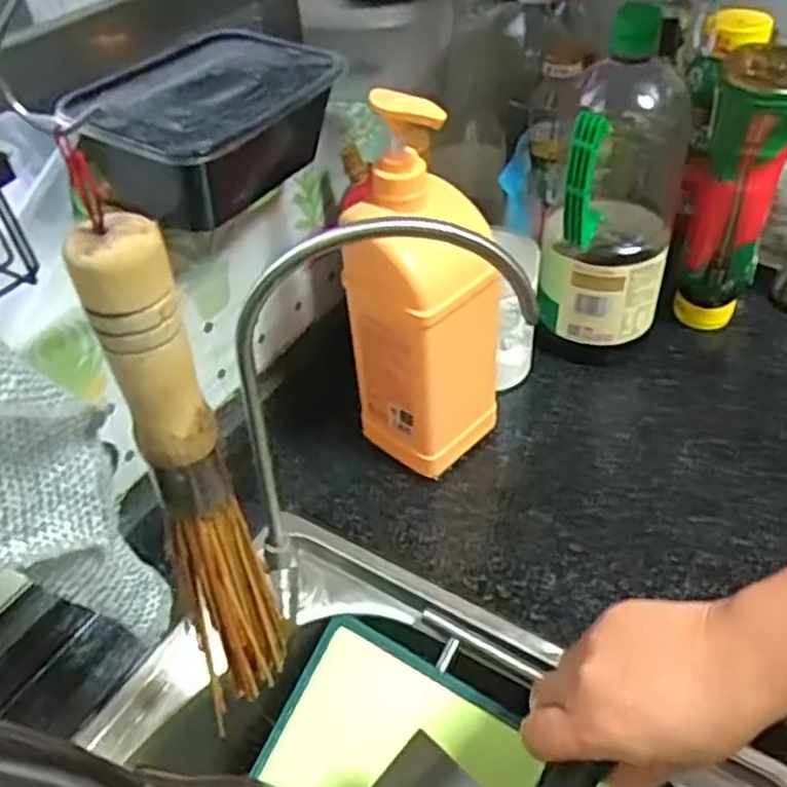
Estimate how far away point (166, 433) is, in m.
0.289
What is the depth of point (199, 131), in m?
0.470
